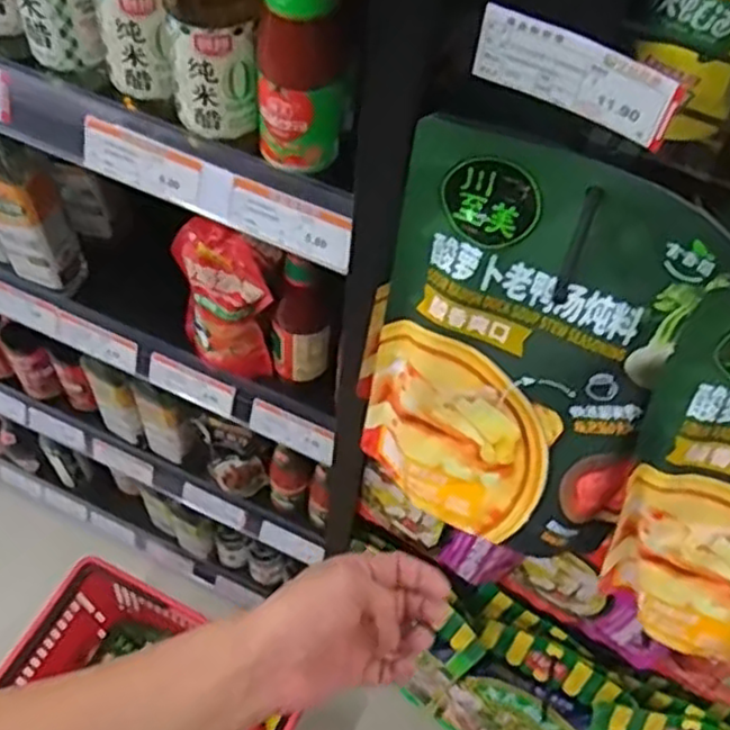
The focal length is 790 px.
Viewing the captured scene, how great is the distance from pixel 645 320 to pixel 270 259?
38.1 cm

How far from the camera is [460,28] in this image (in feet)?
1.162

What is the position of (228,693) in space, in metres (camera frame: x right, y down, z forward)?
(-0.076, 0.182, 0.447)

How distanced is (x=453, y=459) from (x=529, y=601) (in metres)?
0.371

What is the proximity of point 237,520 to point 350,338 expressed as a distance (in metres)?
0.572

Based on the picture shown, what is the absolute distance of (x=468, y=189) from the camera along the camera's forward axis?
40.8 cm

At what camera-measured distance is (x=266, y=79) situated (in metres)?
0.458

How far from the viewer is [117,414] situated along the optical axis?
3.292ft

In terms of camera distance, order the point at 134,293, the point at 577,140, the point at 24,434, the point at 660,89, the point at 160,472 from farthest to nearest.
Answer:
1. the point at 24,434
2. the point at 160,472
3. the point at 134,293
4. the point at 577,140
5. the point at 660,89

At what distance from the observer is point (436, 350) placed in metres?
0.474

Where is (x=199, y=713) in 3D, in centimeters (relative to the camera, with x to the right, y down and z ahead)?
(-9.0, 19.0, 44.0)

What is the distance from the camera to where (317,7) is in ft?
1.380

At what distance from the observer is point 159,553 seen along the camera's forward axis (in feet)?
4.587

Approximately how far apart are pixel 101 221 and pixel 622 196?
593 millimetres

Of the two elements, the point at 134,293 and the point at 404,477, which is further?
the point at 134,293

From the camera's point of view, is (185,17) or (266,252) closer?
(185,17)

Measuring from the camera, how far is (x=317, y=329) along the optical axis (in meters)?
0.703

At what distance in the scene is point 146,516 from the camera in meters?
1.369

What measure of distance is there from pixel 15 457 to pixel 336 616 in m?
1.033

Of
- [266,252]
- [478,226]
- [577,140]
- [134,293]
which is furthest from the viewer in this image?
[134,293]

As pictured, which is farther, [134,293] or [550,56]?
[134,293]

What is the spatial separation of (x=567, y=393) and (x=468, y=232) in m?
0.110

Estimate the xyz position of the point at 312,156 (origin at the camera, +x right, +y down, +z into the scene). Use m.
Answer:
(-0.034, -0.135, 0.504)
